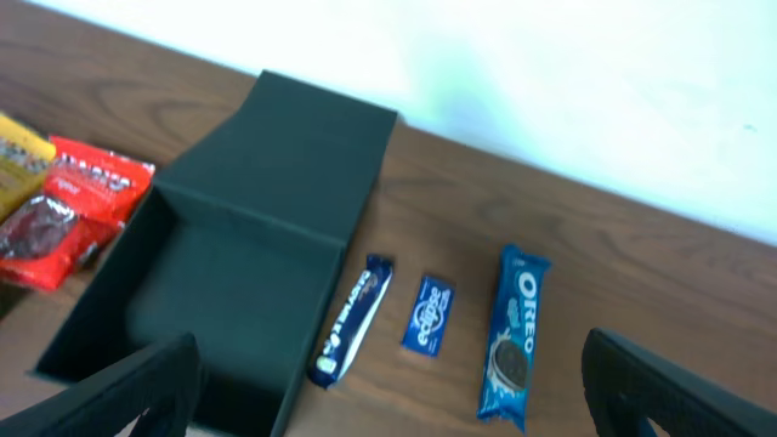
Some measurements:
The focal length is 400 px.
> Going sideways from the right border of the picture to the blue packet at pixel (508, 365), would the path cross the red packet at pixel (68, 220)'s horizontal position?
no
> If the blue packet at pixel (508, 365) is towed to the left on screen, is it being pulled toward the yellow packet at pixel (28, 152)?
yes
> If the photo is trimmed a little at a time from the bottom, which of the red packet at pixel (68, 220) or the yellow packet at pixel (28, 152) gets cut off first?
the red packet
> After applying np.flipud to the image, which would appear higher, the blue packet at pixel (508, 365) or the red packet at pixel (68, 220)?
the blue packet
